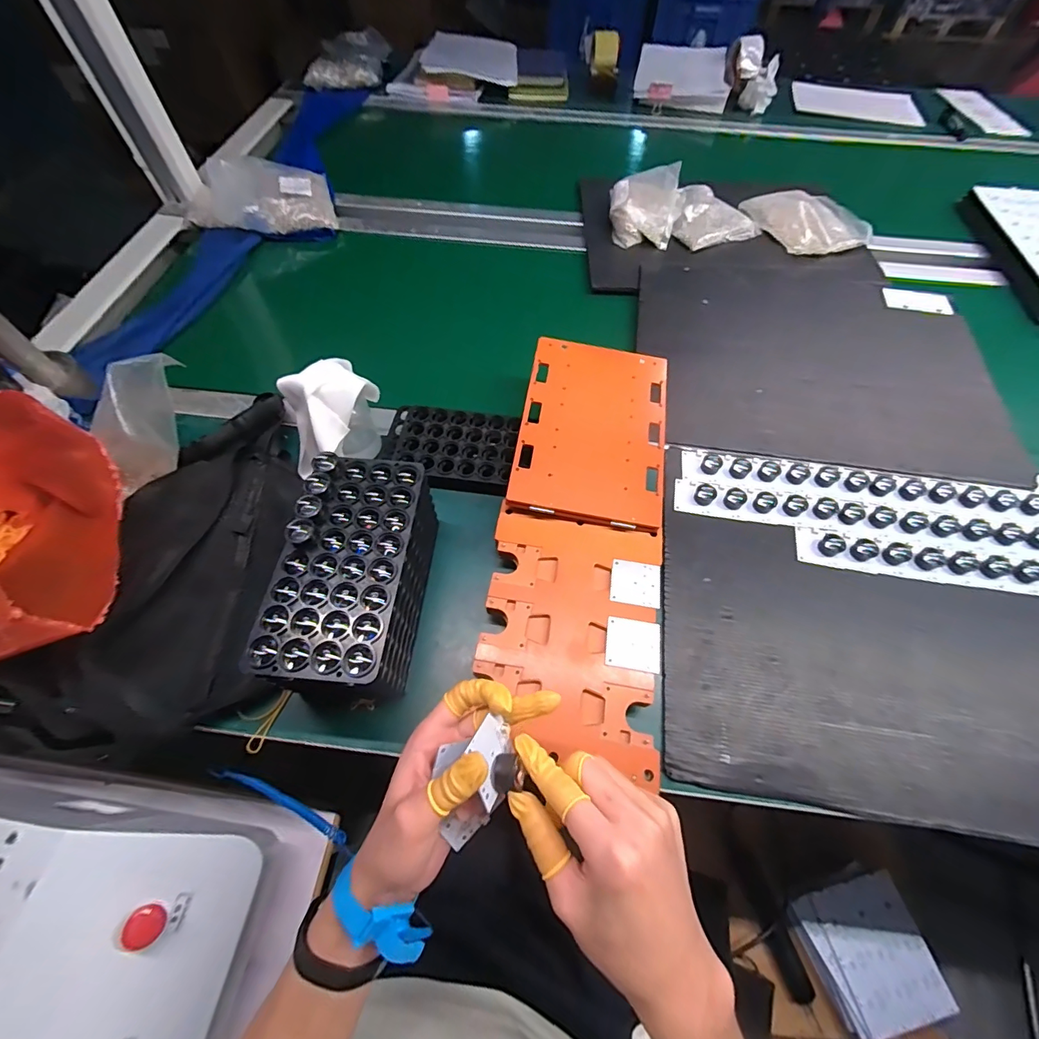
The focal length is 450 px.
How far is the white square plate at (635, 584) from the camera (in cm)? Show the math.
Opposite edges: (610, 584), (660, 584)
Actual size: about 5.0 cm
Size in the image = 660 - 610 = 50 px
Distance from the camera = focal length * actual size / size in the image = 450 * 5.0 / 50 = 45.0 cm
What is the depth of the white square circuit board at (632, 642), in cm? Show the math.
Opposite edges: (633, 619), (633, 670)
Actual size: about 4.6 cm
Size in the image = 670 - 619 = 51 px
Distance from the camera = focal length * actual size / size in the image = 450 * 4.6 / 51 = 40.6 cm
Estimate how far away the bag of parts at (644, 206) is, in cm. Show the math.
Opposite edges: (660, 166), (660, 249)
Actual size: about 14.7 cm
Size in the image = 249 - 166 = 83 px
Distance from the camera = focal length * actual size / size in the image = 450 * 14.7 / 83 = 79.7 cm
